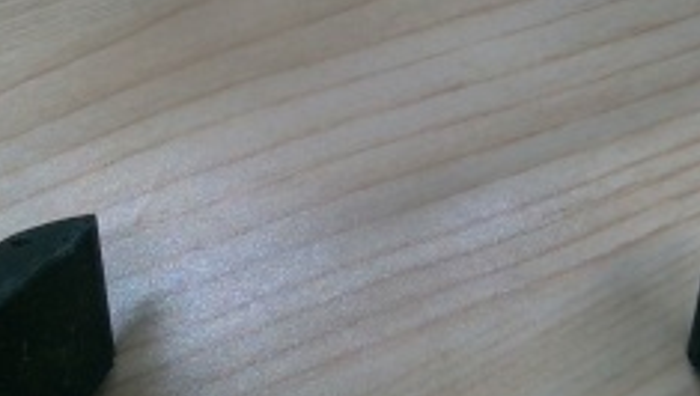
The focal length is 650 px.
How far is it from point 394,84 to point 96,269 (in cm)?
9.1

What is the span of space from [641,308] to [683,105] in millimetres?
56

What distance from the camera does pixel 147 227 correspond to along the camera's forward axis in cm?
13.7

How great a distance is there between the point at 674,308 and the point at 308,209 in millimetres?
79

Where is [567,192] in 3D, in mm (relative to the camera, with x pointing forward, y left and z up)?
(146, -49, 1)

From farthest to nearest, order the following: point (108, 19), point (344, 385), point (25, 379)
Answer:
point (108, 19) > point (344, 385) > point (25, 379)

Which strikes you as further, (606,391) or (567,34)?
(567,34)

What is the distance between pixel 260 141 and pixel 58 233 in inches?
2.63

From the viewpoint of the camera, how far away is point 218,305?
129mm

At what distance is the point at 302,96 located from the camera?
156 millimetres

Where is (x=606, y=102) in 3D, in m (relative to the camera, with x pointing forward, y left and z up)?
(0.159, -0.062, 0.023)

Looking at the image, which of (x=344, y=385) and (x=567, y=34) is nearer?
(x=344, y=385)

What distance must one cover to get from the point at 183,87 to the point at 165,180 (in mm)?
26

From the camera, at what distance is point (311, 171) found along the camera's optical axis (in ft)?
0.48

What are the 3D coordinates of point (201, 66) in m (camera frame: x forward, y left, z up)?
(0.159, 0.037, 0.032)

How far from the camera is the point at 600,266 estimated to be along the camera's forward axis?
137 millimetres

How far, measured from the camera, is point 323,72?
160mm

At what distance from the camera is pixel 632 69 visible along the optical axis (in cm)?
16.4

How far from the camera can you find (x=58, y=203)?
0.14 metres

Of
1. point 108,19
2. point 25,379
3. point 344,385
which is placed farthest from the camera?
point 108,19

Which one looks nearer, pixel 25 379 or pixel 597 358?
pixel 25 379

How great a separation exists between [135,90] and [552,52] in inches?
4.11

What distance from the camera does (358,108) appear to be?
15.5 cm
